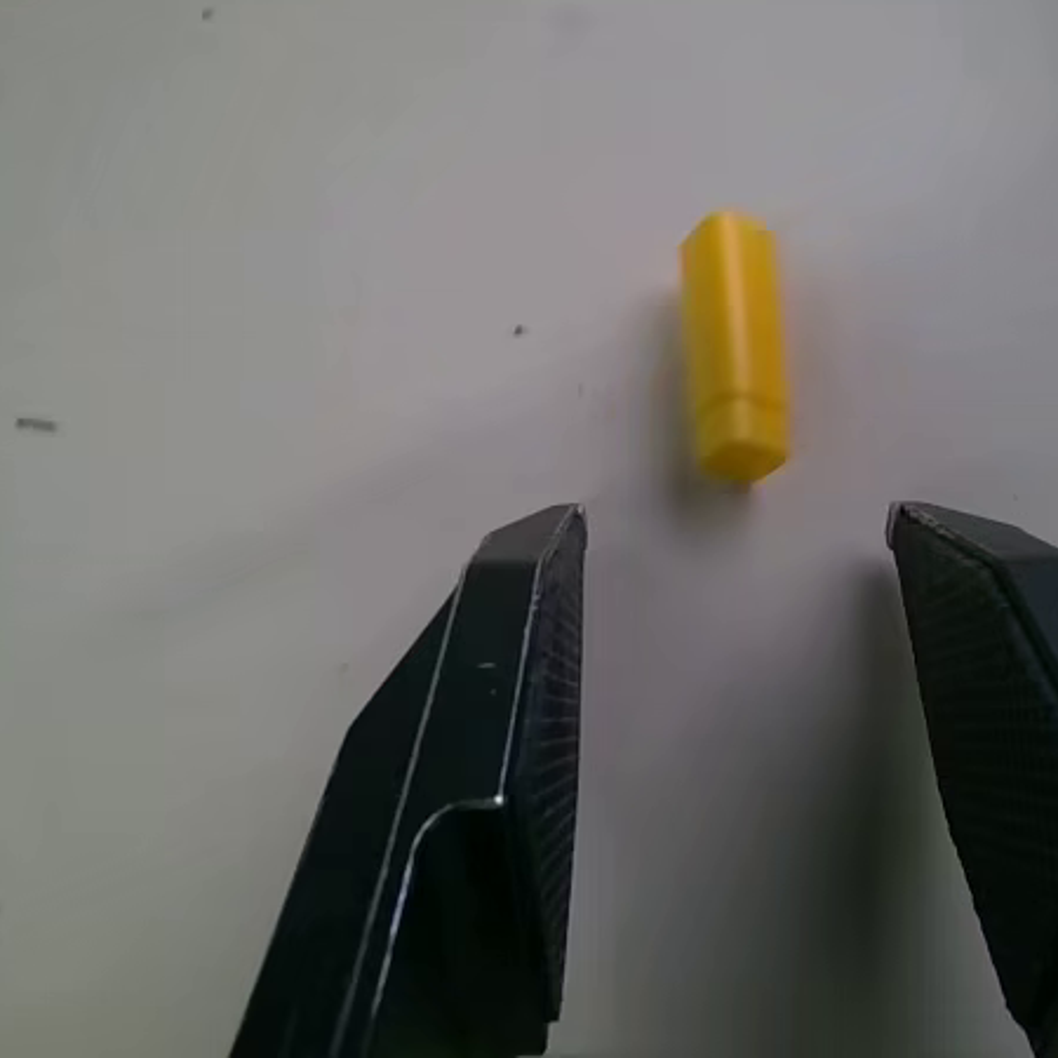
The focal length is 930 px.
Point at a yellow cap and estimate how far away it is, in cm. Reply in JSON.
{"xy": [727, 257], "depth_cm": 11.5}
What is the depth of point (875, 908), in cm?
9.1
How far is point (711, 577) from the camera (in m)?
0.111
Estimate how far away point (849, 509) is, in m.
0.115
